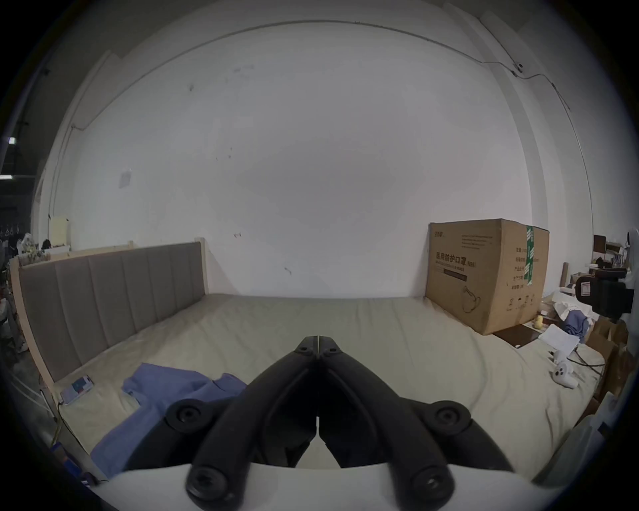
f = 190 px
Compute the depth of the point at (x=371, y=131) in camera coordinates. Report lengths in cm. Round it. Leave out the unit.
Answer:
105
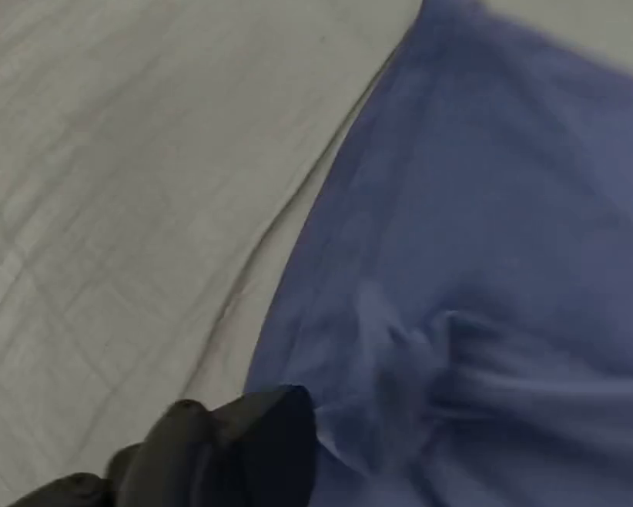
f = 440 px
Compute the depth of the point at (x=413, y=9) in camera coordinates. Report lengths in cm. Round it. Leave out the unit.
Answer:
24
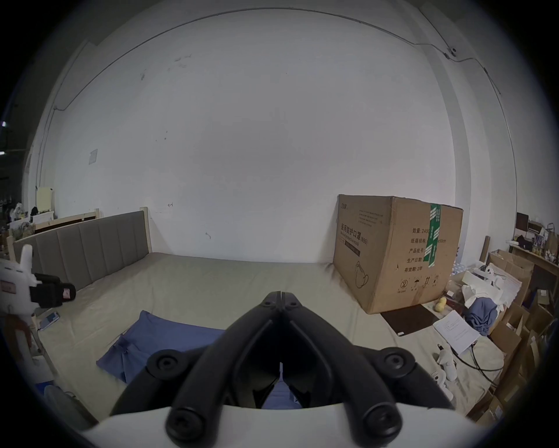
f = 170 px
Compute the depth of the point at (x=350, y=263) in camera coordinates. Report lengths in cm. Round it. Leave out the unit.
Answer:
85
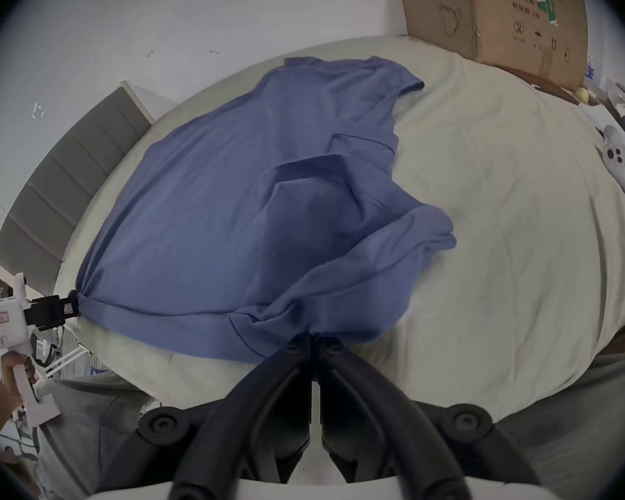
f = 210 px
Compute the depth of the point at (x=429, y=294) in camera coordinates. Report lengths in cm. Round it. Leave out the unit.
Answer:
11
